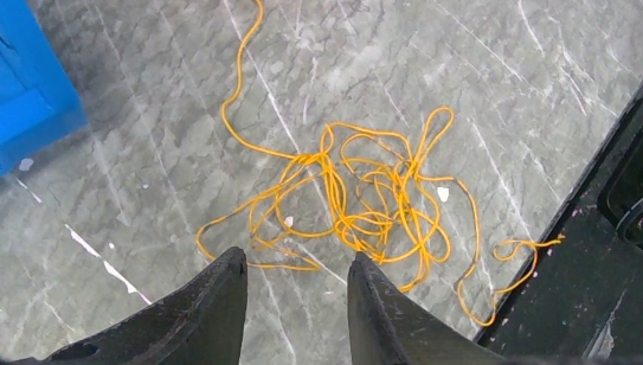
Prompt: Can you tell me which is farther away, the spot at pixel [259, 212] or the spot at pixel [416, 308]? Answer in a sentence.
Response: Comparing the spot at pixel [259, 212] with the spot at pixel [416, 308], the object at greater depth is the spot at pixel [259, 212].

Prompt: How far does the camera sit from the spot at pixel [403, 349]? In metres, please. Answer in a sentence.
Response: Looking through the camera, the spot at pixel [403, 349] is about 0.077 m away.

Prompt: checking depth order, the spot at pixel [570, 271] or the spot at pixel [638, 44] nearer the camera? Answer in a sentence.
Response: Of the spot at pixel [570, 271] and the spot at pixel [638, 44], the lower depth value goes to the spot at pixel [570, 271].

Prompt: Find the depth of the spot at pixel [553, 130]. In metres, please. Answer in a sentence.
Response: The camera sees the spot at pixel [553, 130] at a depth of 0.377 m.

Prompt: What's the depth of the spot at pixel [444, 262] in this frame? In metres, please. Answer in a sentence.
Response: From the viewpoint of this photo, the spot at pixel [444, 262] is 0.322 m away.

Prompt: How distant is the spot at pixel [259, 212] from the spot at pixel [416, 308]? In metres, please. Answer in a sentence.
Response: A string stretched from the spot at pixel [416, 308] to the spot at pixel [259, 212] would measure 0.203 m.

